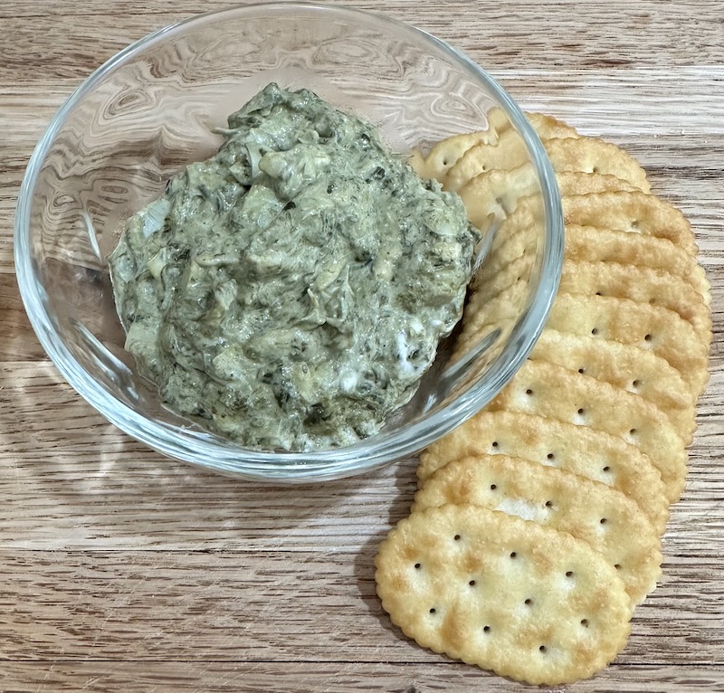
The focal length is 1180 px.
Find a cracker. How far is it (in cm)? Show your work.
Position in the image: (503, 593)
Endpoints: (378, 554), (626, 635)
Size in pixels = √((626 - 378)² + (635 - 554)²) = 261 px
True size ≈ 6.5 cm
Depth = focal length · true size / size in pixels = 1180 · 6.5 / 261 = 29.4 cm
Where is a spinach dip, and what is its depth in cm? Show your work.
Position in the image: (291, 280)
Endpoints: (166, 402), (408, 166)
Size in pixels = √((408 - 166)² + (402 - 166)²) = 338 px
True size ≈ 7.9 cm
Depth = focal length · true size / size in pixels = 1180 · 7.9 / 338 = 27.6 cm
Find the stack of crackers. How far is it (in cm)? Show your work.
Position in the image: (562, 421)
Endpoints: (517, 678), (598, 140)
Size in pixels = √((598 - 517)² + (678 - 140)²) = 544 px
True size ≈ 13.9 cm
Depth = focal length · true size / size in pixels = 1180 · 13.9 / 544 = 30.2 cm
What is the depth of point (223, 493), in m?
0.31
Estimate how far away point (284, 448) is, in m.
0.28
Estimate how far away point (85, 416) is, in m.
0.32
